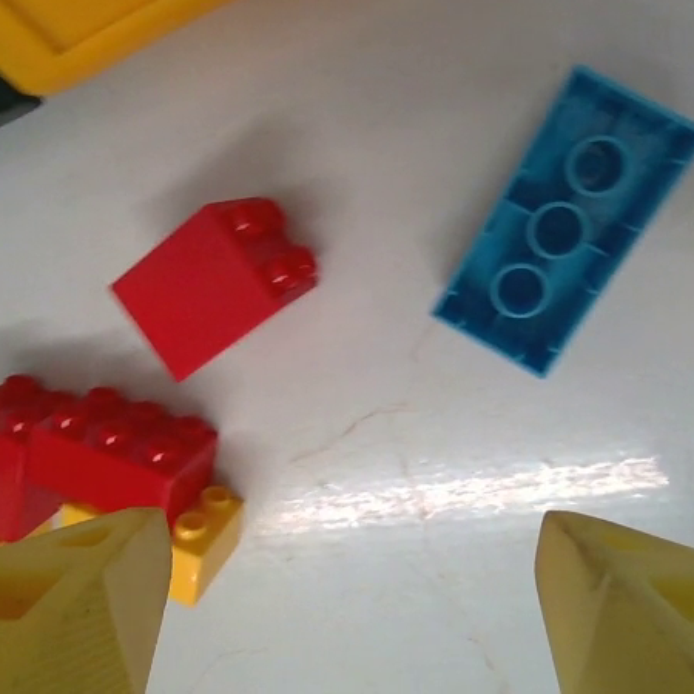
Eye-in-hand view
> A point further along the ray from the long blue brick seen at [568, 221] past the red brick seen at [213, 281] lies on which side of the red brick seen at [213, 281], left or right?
Left
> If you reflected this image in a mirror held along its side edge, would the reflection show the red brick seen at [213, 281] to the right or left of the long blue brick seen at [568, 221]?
Right
